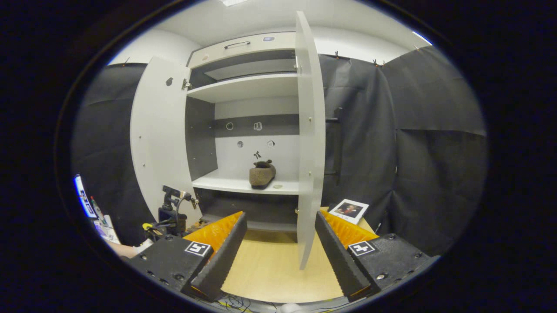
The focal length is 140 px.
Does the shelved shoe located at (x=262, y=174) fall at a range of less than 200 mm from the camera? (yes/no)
No
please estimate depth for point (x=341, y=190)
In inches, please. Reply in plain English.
Point (x=341, y=190) has a depth from the camera of 39.2 in.
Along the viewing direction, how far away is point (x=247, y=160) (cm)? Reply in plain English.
Point (x=247, y=160) appears at a camera distance of 76.5 cm.
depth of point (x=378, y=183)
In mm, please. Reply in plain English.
Looking through the camera, point (x=378, y=183) is about 919 mm away.
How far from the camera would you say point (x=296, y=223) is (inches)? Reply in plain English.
The camera sees point (x=296, y=223) at a depth of 20.9 in.
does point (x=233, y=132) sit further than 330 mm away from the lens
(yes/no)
Yes
